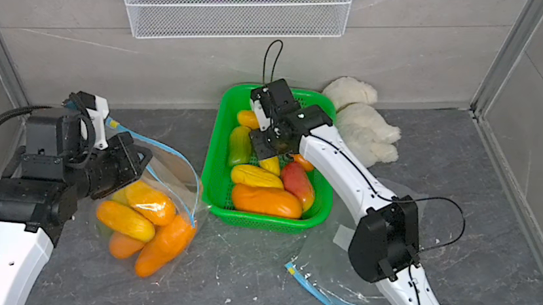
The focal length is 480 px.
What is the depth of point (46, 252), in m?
0.505
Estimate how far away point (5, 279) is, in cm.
45.7
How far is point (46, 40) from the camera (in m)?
1.114
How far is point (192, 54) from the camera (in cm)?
114.8
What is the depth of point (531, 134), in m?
1.079
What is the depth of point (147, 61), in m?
1.167
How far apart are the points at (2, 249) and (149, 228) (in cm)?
41.6
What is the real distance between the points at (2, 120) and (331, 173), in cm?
48.7
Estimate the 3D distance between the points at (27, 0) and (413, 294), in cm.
94.4
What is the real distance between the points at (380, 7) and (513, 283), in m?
0.625
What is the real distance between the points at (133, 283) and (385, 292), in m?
0.473
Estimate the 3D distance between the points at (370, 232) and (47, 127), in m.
0.459
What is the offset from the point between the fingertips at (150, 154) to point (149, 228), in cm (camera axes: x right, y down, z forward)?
-2.3, 13.7, 12.4
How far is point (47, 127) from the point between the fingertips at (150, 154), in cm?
23.0
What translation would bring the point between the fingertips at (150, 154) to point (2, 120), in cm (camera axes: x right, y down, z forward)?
-15.7, -4.4, -16.4
